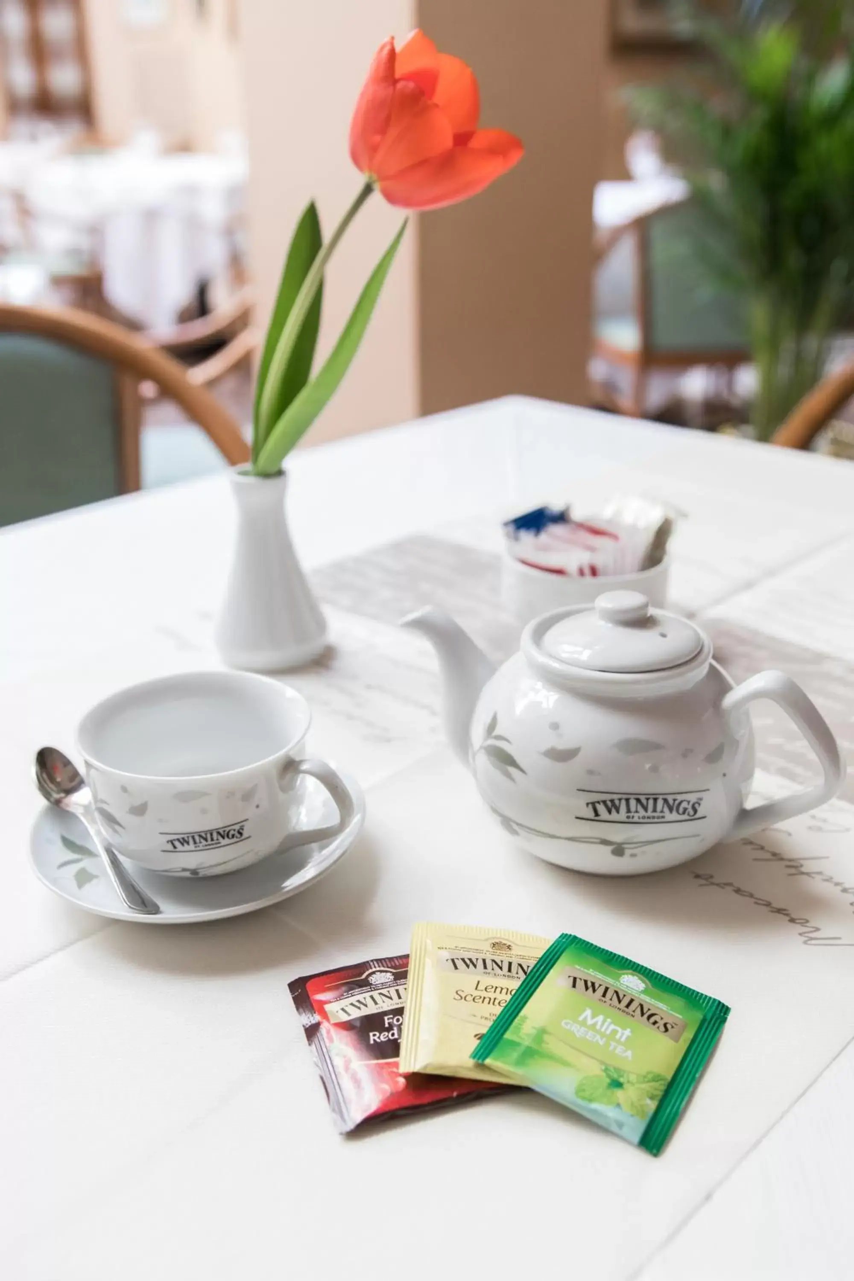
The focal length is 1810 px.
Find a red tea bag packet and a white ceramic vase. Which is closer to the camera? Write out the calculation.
Red tea bag packet: at (368, 1043), depth ≈ 69.0 cm
White ceramic vase: at (267, 586), depth ≈ 98.6 cm
Depths: 69.0 < 98.6
Closer to the camera: red tea bag packet
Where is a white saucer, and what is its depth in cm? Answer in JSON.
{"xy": [188, 892], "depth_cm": 77.6}
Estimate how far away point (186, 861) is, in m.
0.756
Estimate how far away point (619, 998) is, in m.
0.705
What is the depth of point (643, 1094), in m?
0.667
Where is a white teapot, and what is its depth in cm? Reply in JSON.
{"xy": [615, 734], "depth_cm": 74.9}
